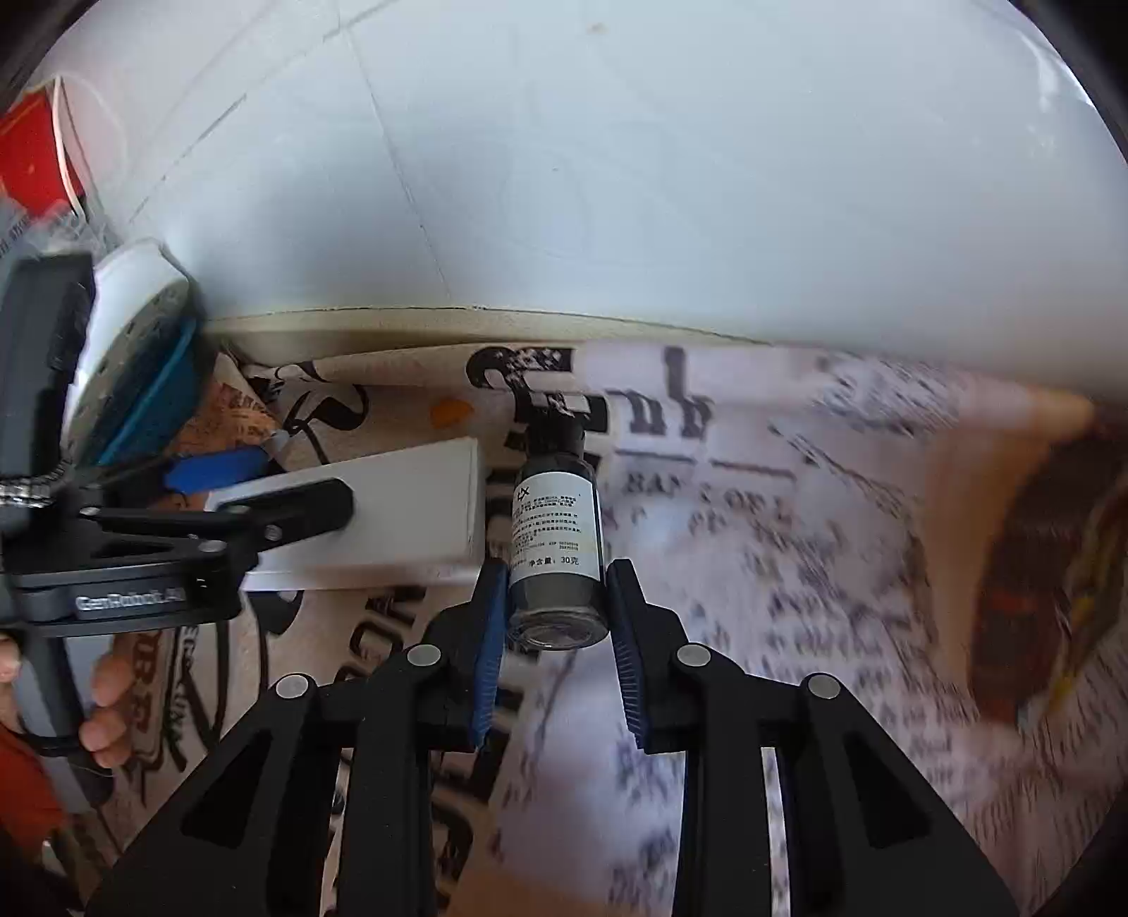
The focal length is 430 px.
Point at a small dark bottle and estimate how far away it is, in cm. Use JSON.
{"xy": [558, 539], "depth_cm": 10.9}
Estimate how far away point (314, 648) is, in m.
0.14
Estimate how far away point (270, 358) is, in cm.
24.1
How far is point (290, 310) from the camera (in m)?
0.23
